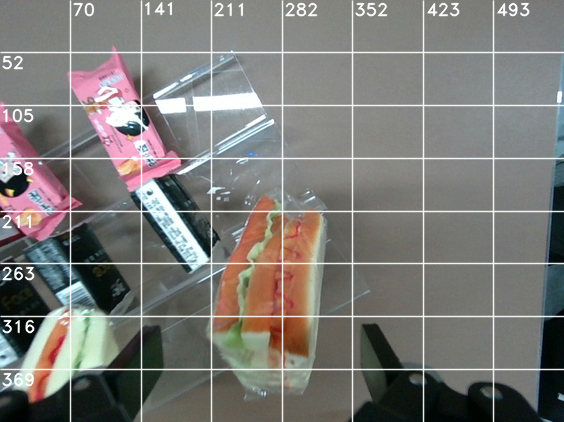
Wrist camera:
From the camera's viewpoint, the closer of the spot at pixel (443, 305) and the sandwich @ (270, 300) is the sandwich @ (270, 300).
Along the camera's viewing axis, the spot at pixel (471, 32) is 38.3 cm out.
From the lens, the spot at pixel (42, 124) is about 36.6 cm away.
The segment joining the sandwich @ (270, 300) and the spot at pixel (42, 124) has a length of 35.5 cm.
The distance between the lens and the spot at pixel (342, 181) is 40.0 cm.
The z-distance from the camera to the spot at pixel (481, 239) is 42.5 cm.
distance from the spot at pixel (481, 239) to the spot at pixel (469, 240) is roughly 1.5 cm
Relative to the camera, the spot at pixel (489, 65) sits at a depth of 39.0 cm.
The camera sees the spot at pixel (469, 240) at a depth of 42.4 cm.
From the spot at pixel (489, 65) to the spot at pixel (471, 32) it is 4.3 cm.
